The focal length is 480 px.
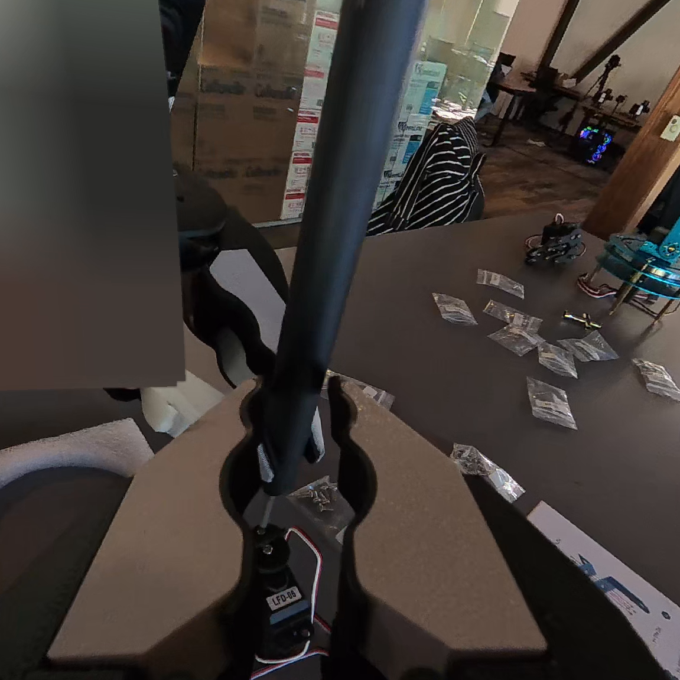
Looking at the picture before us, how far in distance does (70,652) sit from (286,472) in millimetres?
109

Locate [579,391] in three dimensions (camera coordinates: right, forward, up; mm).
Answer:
(232, 484, -56)

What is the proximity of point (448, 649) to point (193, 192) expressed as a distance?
0.216 meters

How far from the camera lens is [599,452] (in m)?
0.406

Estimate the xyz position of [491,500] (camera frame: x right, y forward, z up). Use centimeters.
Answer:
(2.8, 8.7, -3.0)

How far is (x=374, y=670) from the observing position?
205 mm

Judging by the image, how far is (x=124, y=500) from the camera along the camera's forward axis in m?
0.082

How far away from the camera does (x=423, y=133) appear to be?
13.438 ft

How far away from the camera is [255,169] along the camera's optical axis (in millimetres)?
3122

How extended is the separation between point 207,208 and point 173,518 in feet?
0.567

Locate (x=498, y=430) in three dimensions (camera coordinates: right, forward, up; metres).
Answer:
(0.129, 0.396, -0.078)

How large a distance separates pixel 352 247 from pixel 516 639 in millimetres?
92

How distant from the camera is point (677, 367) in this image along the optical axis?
0.586 metres

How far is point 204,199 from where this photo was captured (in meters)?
0.227

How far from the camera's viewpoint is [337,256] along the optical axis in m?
0.124

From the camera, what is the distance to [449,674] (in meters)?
0.057
